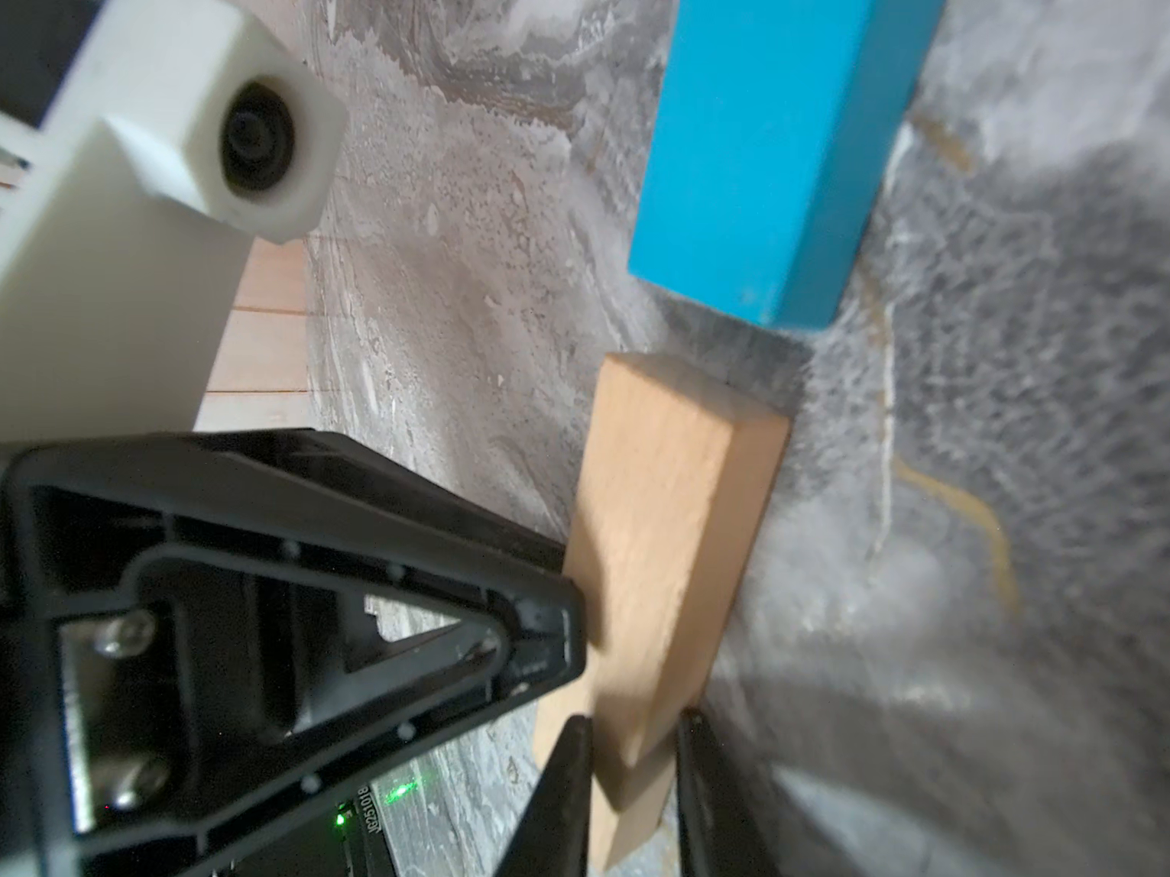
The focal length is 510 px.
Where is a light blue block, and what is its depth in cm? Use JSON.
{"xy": [792, 78], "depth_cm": 5.4}
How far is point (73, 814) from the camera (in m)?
0.070
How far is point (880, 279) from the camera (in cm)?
6.3
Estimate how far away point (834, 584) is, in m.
0.072
